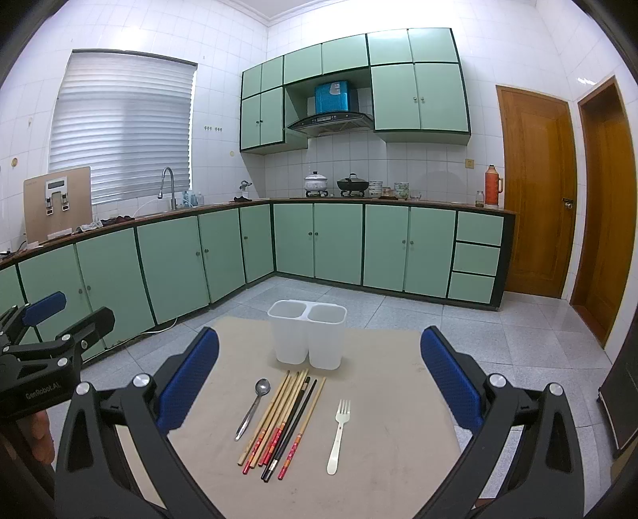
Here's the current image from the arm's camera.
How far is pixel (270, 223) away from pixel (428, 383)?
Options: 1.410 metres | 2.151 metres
2.151 metres
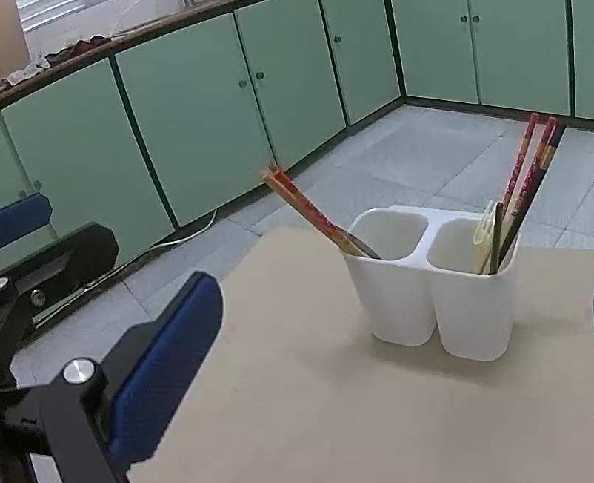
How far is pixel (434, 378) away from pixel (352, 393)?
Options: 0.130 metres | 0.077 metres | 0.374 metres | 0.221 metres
0.077 metres
